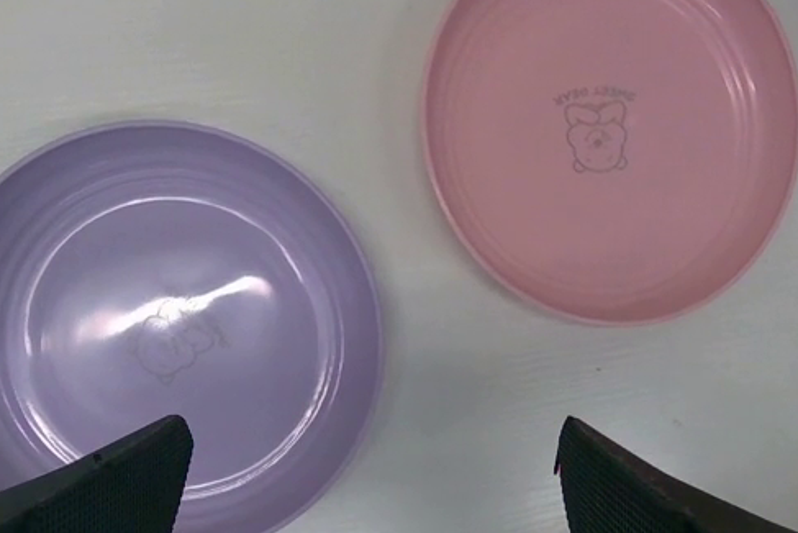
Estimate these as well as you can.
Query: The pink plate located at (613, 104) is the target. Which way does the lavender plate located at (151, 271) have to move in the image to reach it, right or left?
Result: Right.
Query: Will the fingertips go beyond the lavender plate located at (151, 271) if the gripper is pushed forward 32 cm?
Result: Yes.
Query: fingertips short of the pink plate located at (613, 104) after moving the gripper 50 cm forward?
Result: No.
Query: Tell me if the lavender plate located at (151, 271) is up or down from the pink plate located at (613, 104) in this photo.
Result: Down.
